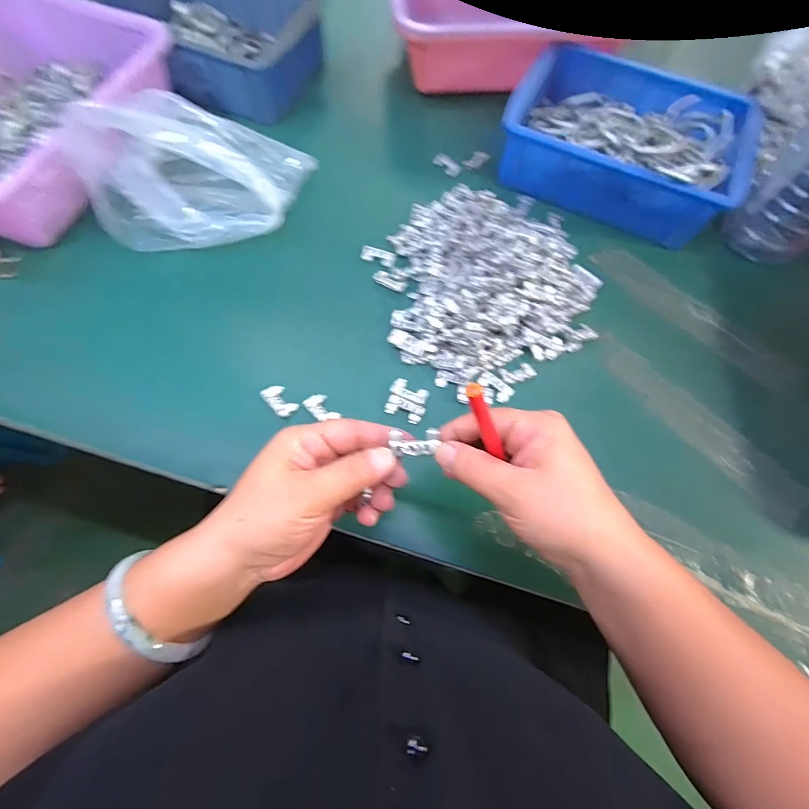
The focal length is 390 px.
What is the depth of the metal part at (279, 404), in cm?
35.1
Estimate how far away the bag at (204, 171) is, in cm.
39.9
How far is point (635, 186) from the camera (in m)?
0.41
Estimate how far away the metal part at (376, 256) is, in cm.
42.0
